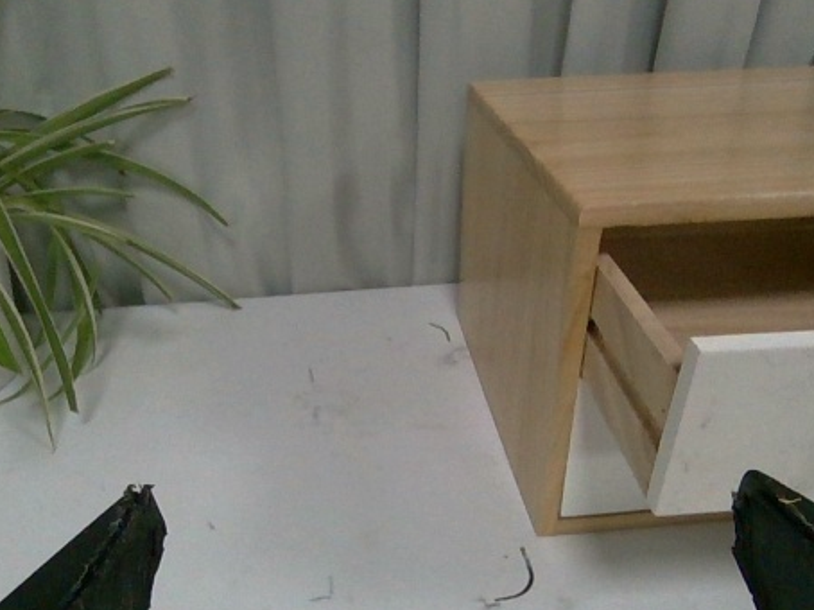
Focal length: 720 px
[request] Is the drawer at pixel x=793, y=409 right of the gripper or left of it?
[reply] right
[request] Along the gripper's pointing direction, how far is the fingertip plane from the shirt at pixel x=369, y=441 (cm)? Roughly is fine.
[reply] I can't see the shirt here.
